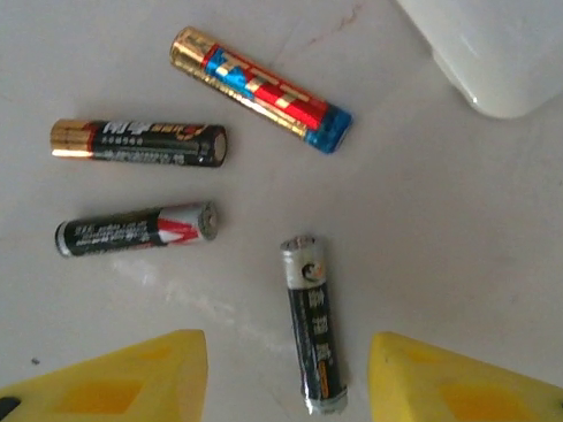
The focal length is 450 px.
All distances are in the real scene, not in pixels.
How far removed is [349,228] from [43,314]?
0.312 ft

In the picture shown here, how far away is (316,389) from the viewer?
0.109m

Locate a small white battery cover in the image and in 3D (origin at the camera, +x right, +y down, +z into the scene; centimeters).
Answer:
(526, 7), at (4.4, -3.6, 7.9)

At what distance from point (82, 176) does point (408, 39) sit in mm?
88

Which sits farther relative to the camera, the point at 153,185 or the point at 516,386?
the point at 153,185

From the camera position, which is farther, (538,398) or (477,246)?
(477,246)

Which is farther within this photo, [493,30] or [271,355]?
[271,355]

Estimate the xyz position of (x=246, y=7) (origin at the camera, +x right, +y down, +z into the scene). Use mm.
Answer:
(-8, -46, 99)

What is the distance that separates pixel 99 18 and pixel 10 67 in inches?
1.19

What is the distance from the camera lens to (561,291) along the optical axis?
0.098 meters

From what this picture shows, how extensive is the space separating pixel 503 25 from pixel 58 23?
0.337 feet

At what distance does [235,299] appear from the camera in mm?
118

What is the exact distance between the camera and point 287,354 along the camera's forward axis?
11.8cm

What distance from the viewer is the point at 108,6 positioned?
0.107 metres

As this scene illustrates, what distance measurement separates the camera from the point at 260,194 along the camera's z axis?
4.29 inches

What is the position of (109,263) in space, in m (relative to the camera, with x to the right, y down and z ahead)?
(-0.047, 0.014, 0.125)

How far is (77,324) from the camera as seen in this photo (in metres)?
0.133

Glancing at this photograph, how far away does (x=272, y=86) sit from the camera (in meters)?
0.094
